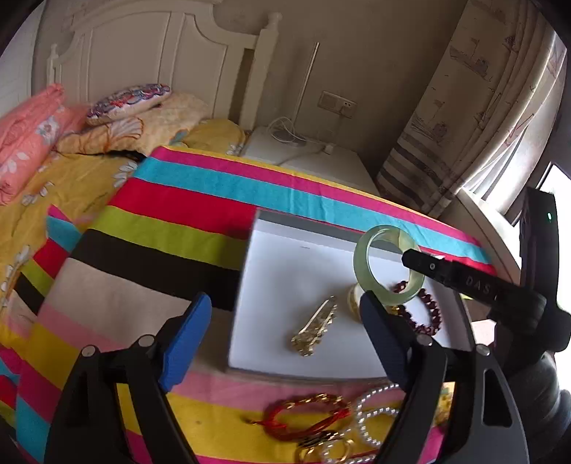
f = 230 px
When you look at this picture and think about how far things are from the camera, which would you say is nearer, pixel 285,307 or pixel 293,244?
pixel 285,307
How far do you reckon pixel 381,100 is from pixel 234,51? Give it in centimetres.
roughly 69.8 centimeters
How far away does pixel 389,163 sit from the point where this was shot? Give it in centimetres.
roughly 81.3 centimeters
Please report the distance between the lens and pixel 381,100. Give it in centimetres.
roughly 86.6 centimeters
